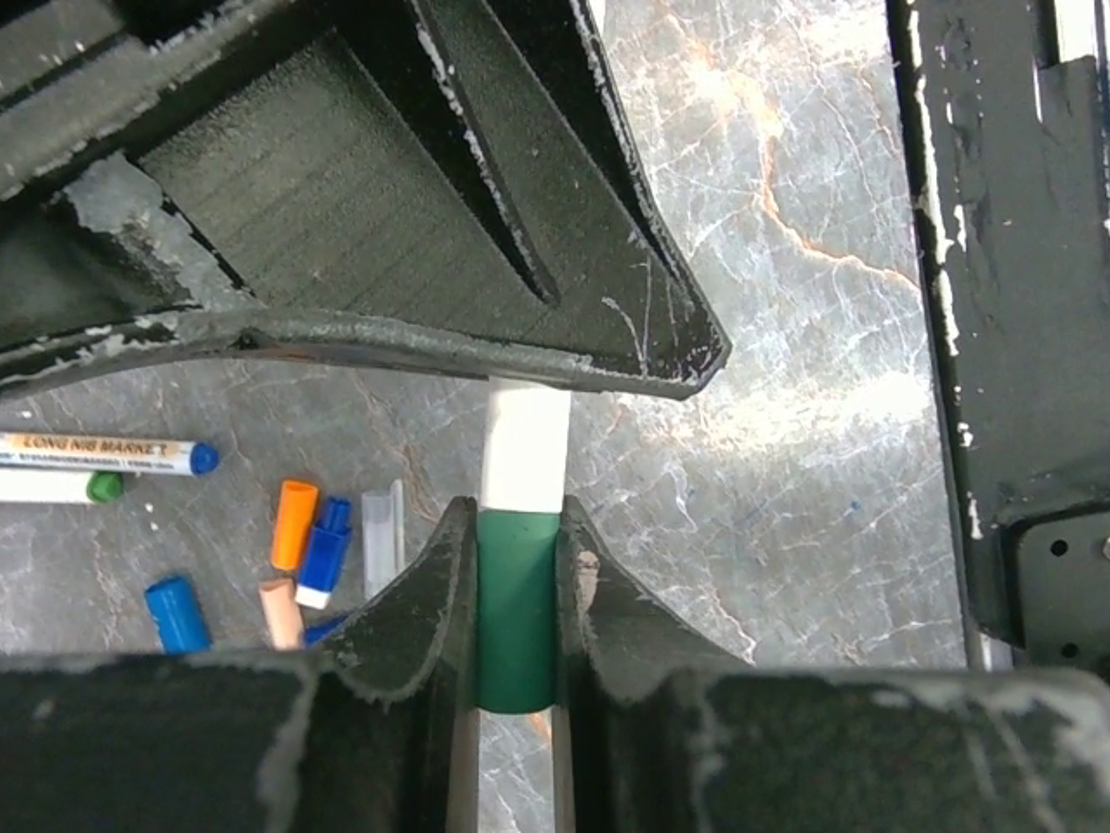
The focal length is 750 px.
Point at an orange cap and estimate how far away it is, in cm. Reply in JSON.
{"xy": [299, 493], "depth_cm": 26.8}
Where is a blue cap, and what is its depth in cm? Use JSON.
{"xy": [172, 590], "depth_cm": 27.1}
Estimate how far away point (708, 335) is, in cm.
13.1
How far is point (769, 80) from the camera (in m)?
0.252
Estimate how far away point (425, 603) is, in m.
0.092
